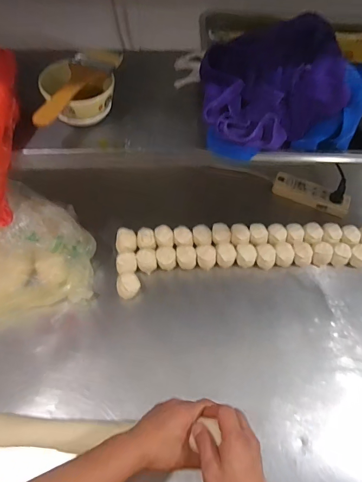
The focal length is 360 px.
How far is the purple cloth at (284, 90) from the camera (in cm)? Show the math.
Edges: (203, 113), (346, 62)
Real size ~ 22.2 cm
Apparent size = sqrt((346 - 203)**2 + (113 - 62)**2) = 152 px
Distance from the camera = focal length * real size / apparent size = 360 * 22.2 / 152 = 52.6 cm
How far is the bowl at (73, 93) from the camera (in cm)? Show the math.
Edges: (38, 88), (114, 88)
Real size ~ 11.9 cm
Apparent size = 114 - 38 = 76 px
Distance from the camera = focal length * real size / apparent size = 360 * 11.9 / 76 = 56.4 cm
